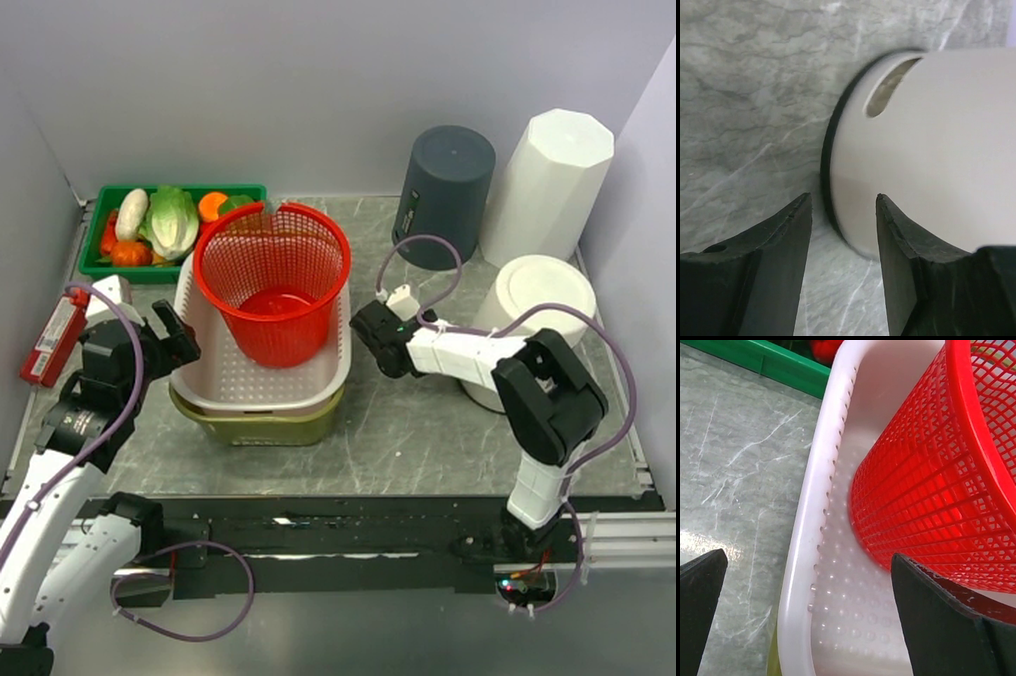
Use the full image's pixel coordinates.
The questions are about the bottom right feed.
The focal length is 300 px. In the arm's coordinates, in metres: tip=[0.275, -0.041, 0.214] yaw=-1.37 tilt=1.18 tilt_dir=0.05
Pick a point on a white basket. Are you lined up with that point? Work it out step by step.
White basket: at (805, 536)
Spot straight below the gripper: (795, 564)
Gap right in the image ≈ 0.006 m
Gap up in the image ≈ 0.017 m
Image right, in the arm's axes = (cos(yaw), sin(yaw)) = (cos(-1.37), sin(-1.37)) = (0.199, -0.980)
Image up, in the arm's axes = (-sin(yaw), cos(yaw)) = (0.980, 0.199)
Move = gap right * image right + gap up * image up = 0.006 * (0.199, -0.980) + 0.017 * (0.980, 0.199) = (0.018, -0.002) m
Goal = tip + move = (0.275, -0.041) + (0.018, -0.002) = (0.293, -0.043) m
Length of the move = sqrt(0.018^2 + (-0.002)^2) = 0.018 m
Lined up (within 0.02 m)? 0.018 < 0.02, so yes
